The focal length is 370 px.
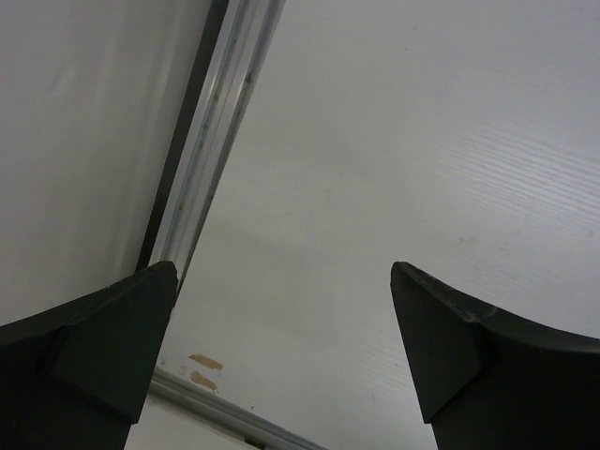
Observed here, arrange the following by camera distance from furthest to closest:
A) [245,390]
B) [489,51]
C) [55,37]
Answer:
[245,390]
[489,51]
[55,37]

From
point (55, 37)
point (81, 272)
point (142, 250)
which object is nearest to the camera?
point (55, 37)

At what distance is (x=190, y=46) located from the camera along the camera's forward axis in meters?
0.336

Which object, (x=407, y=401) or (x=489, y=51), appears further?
(x=407, y=401)

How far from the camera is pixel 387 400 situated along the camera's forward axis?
0.303m

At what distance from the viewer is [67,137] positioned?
0.791 ft

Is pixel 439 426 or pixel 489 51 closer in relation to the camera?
pixel 439 426

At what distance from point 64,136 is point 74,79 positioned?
0.037m

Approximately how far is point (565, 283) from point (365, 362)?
0.541 ft

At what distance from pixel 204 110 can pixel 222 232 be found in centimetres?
11.0

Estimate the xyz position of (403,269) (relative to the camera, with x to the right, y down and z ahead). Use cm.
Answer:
(3.5, 1.4, 12.7)

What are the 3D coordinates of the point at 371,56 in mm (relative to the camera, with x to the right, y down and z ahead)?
(54, -134, 282)

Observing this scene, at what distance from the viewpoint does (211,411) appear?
33.0 centimetres

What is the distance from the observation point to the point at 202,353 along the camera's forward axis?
32.7cm

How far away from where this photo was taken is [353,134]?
0.290 metres

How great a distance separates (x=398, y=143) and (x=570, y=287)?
16.8 centimetres

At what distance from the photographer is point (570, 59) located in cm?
26.0

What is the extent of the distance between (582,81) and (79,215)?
383 mm

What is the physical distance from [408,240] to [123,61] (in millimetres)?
254

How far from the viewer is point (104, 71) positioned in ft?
0.830

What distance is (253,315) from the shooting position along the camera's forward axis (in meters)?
0.316

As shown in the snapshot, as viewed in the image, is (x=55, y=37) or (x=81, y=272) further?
(x=81, y=272)

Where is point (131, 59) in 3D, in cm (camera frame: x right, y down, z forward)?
(-12.9, -12.9, 27.4)
